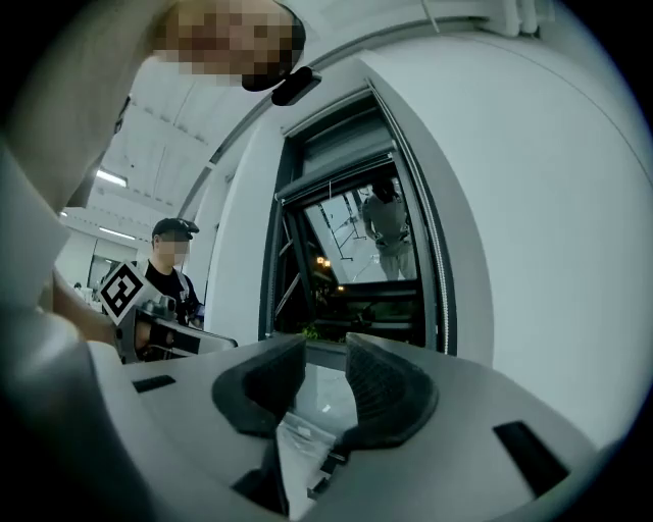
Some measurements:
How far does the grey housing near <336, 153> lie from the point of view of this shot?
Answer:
109.6 centimetres
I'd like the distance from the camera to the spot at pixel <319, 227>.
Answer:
123.0 centimetres
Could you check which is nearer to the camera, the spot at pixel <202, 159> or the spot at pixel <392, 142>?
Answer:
the spot at pixel <392, 142>
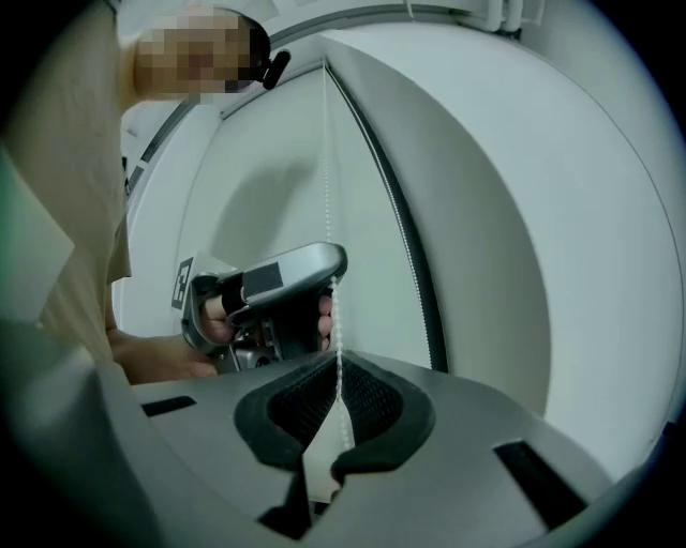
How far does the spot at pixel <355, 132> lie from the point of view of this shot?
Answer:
37.9 centimetres
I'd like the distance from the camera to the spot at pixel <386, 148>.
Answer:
32.3 centimetres
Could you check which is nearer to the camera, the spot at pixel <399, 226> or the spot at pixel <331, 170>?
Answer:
the spot at pixel <399, 226>
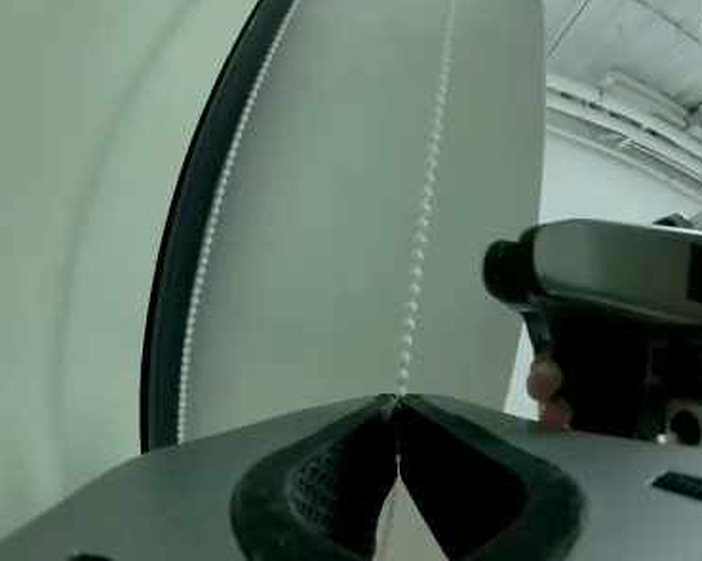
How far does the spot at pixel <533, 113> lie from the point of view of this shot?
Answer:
18.2 centimetres
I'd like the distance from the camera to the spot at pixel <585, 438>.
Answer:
5.7 centimetres
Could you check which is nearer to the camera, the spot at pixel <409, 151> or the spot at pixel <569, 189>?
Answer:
the spot at pixel <409, 151>
